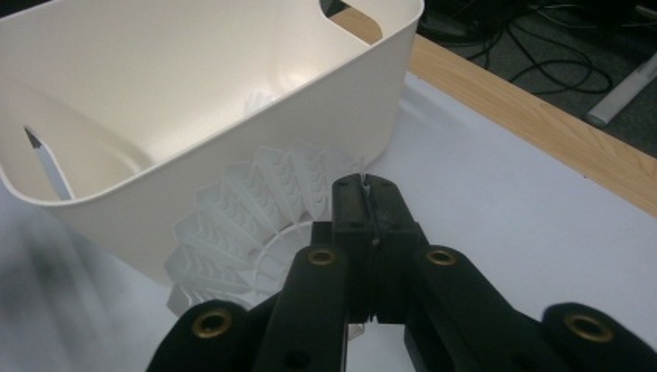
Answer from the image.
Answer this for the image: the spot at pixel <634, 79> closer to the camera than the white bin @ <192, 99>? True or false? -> False.
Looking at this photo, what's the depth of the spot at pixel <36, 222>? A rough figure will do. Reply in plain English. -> From where the picture was taken, the spot at pixel <36, 222> is about 30cm away.
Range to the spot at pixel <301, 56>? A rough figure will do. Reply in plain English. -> Measured from the camera, the spot at pixel <301, 56> is 37cm away.
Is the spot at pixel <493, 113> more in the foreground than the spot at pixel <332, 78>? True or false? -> False.
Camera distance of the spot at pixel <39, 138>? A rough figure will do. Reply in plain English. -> From the viewpoint of this photo, the spot at pixel <39, 138> is 23cm away.
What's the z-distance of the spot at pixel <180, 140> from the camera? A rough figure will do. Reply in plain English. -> By my estimate, the spot at pixel <180, 140> is 35cm from the camera.
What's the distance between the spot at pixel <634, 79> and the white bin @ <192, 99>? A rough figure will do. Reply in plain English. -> The white bin @ <192, 99> lies at a distance from the spot at pixel <634, 79> of about 163cm.
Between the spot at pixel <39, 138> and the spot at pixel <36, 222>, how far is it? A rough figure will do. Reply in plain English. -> The spot at pixel <36, 222> and the spot at pixel <39, 138> are 11cm apart.
